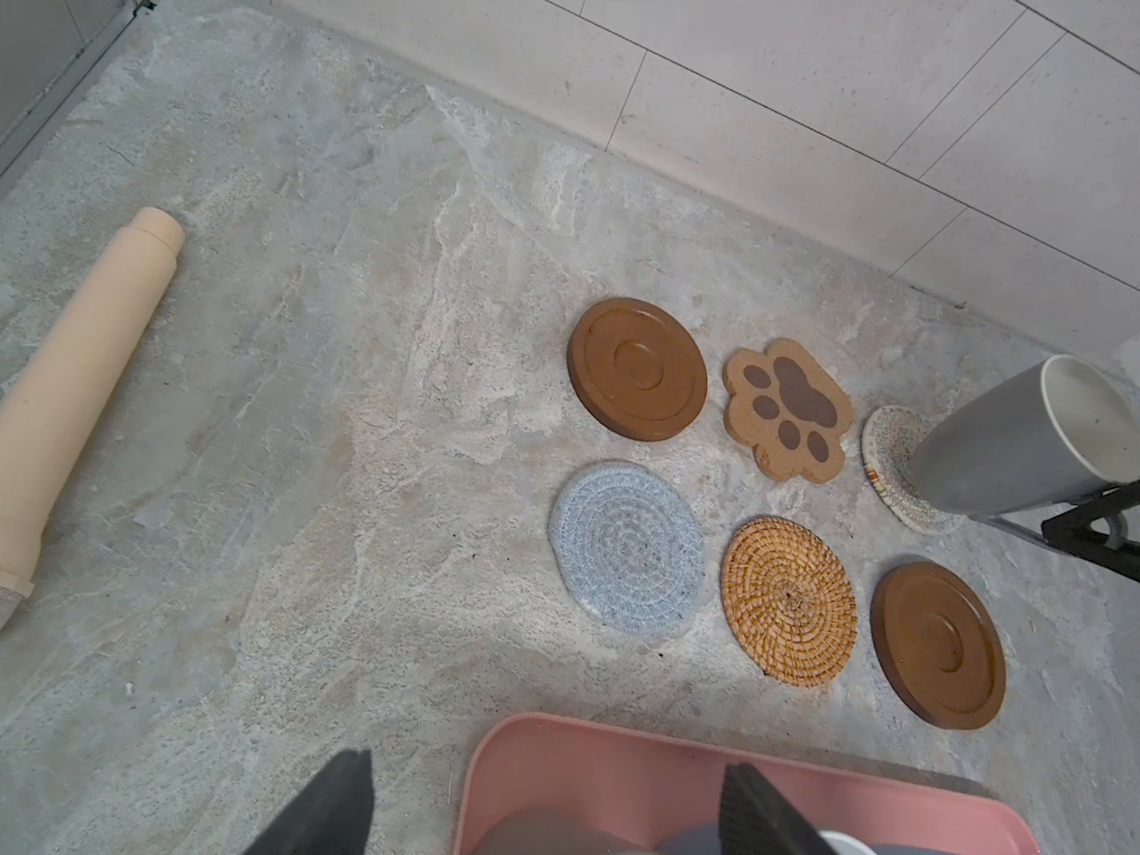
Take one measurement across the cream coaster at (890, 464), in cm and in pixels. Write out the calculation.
Real size ~ 10.4 cm
Opposite edges: (882, 406), (923, 533)
Size in pixels = sqrt((923 - 882)**2 + (533 - 406)**2) = 133 px
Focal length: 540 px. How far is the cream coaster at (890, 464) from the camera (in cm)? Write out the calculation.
Depth = focal length * real size / size in pixels = 540 * 10.4 / 133 = 42.2 cm
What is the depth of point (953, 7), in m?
0.395
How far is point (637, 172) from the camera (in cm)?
49.6
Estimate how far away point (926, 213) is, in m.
0.526
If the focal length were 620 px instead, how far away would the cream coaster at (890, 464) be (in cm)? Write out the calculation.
Depth = focal length * real size / size in pixels = 620 * 10.4 / 133 = 48.5 cm
